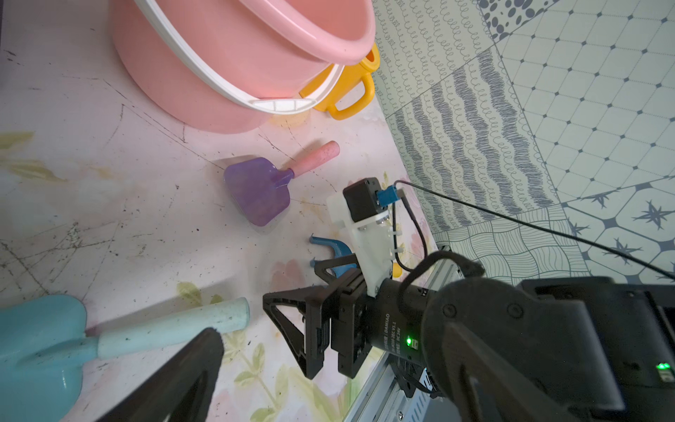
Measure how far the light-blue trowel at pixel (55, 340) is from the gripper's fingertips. Approx. 19.6 cm.
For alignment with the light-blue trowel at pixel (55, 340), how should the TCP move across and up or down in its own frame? 18.4 cm to the left / 5.7 cm down.
